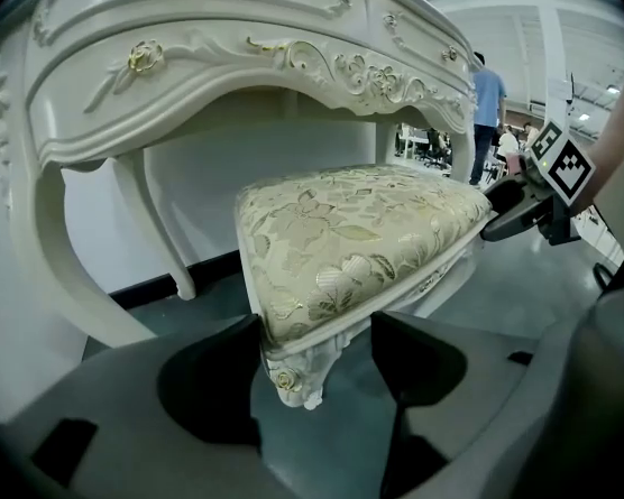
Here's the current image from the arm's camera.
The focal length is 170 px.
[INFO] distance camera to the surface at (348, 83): 0.132 meters
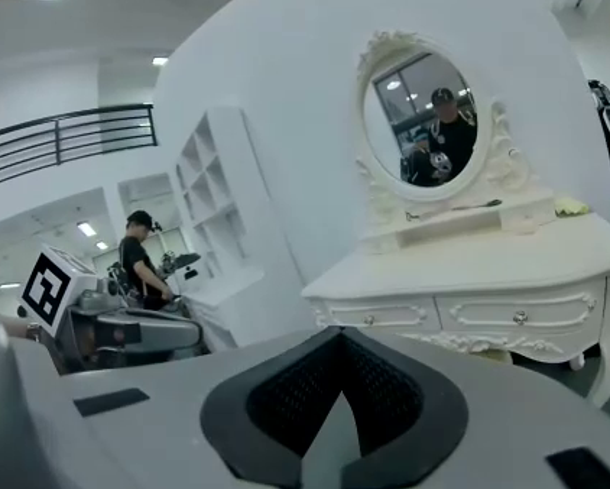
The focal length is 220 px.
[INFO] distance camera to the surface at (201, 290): 1.644 meters
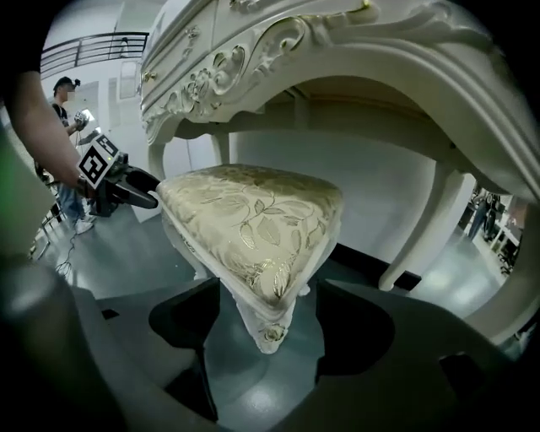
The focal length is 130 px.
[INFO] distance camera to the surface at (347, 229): 0.466 meters
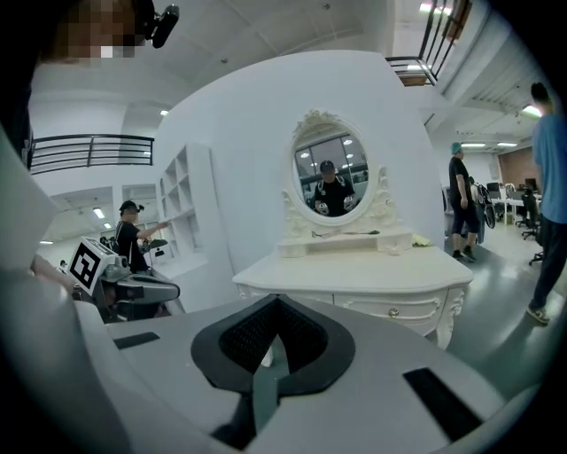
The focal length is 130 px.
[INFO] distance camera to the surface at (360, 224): 0.693 meters
